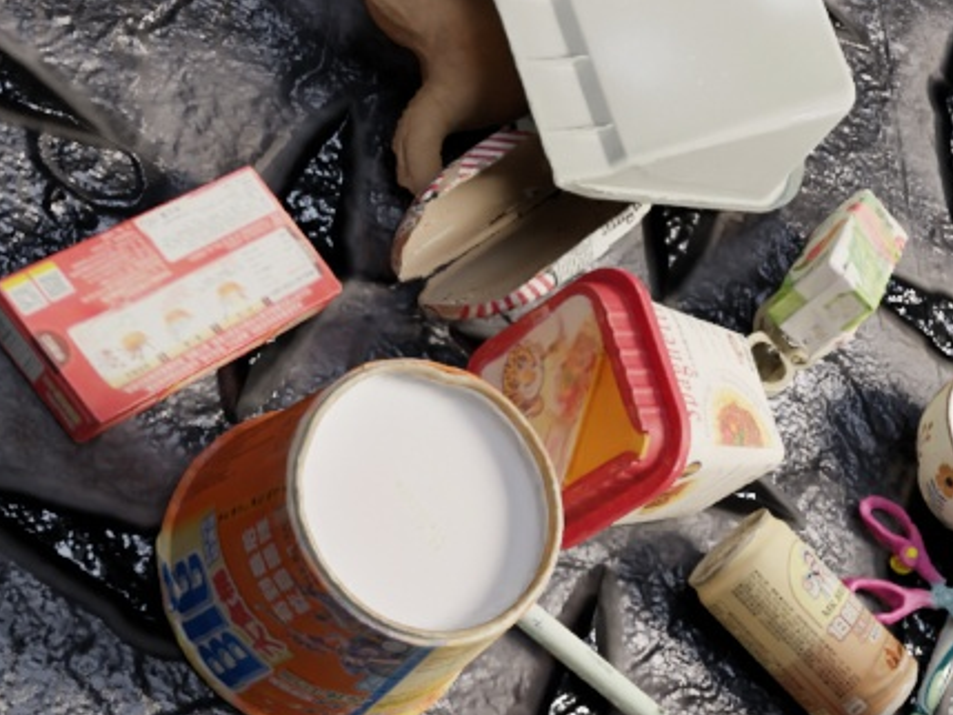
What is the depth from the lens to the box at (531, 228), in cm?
104.2
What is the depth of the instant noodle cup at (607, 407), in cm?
100.2
